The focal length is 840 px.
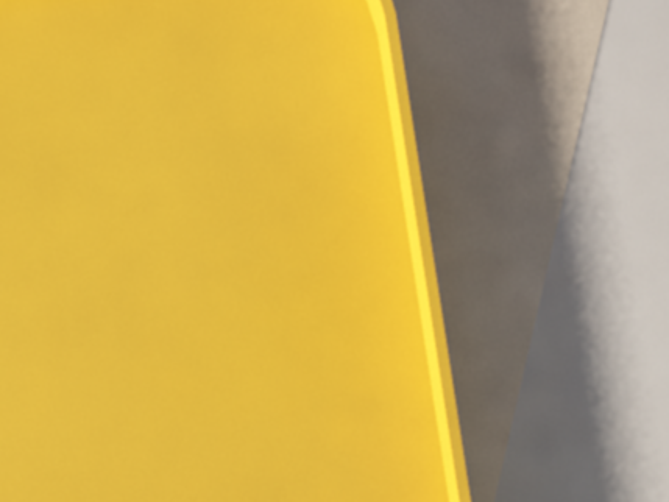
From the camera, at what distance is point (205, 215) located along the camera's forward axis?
0.753ft

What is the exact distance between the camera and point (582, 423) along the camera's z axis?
23.7 cm

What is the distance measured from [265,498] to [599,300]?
107 millimetres

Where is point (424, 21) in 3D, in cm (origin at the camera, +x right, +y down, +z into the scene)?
(2.5, -6.4, 23.4)

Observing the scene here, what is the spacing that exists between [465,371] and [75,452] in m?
0.11

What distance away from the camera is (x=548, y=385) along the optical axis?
0.777 ft

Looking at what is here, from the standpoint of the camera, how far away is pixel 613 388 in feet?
0.78

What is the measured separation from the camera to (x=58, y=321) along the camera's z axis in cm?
22.8

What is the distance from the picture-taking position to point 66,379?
228mm

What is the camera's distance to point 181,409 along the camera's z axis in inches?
9.04

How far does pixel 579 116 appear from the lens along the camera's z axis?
9.30 inches

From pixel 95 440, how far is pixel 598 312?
0.470ft

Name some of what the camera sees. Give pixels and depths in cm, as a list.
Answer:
- tray (109, 282): 22.9 cm

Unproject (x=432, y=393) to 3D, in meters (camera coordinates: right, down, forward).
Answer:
(0.027, 0.039, 0.232)
